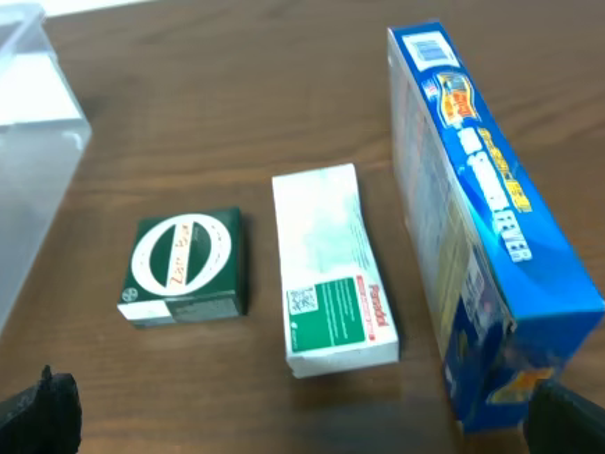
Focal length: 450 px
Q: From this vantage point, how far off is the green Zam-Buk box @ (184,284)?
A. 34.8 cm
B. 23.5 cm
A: B. 23.5 cm
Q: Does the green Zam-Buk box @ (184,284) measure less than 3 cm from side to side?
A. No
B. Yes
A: A. No
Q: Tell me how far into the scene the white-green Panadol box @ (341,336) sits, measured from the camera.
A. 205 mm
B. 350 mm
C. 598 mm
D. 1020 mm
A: A. 205 mm
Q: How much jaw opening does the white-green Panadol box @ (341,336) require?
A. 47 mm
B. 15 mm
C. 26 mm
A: A. 47 mm
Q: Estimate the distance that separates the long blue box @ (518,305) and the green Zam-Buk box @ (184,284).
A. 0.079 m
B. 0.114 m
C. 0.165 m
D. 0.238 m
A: C. 0.165 m
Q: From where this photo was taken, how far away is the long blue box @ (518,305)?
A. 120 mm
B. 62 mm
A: A. 120 mm
